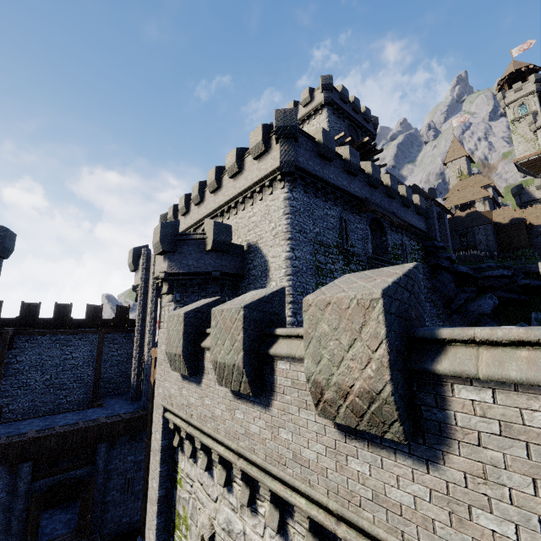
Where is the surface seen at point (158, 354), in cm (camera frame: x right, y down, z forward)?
(-432, 324, 1043)

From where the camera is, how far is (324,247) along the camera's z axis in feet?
56.2

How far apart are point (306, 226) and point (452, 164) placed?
50.6 metres

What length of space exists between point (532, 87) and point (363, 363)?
84330 millimetres

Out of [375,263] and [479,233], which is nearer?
[375,263]

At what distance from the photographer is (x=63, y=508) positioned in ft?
50.7

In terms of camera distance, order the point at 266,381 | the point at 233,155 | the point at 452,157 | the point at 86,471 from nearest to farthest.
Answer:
the point at 266,381 → the point at 86,471 → the point at 233,155 → the point at 452,157

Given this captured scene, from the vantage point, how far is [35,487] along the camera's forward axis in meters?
12.7

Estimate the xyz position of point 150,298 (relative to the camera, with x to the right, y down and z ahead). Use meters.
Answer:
(-8.12, 1.92, 18.36)

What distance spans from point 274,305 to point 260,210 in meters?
12.5

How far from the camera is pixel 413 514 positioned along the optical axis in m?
3.22

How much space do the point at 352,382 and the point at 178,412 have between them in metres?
6.90

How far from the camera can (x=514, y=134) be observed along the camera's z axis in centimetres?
5775

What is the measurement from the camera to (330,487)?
411 centimetres

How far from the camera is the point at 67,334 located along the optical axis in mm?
19828

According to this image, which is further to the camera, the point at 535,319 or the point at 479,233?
the point at 479,233

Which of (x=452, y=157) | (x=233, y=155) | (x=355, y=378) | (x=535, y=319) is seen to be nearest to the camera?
(x=355, y=378)

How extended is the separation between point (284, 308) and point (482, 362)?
390 centimetres

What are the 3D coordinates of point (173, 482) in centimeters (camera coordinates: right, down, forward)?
(-332, 725, 927)

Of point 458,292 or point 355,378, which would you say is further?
point 458,292

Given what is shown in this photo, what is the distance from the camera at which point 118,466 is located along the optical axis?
14930mm

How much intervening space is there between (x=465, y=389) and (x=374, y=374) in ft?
3.10

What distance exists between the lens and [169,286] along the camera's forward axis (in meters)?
17.1
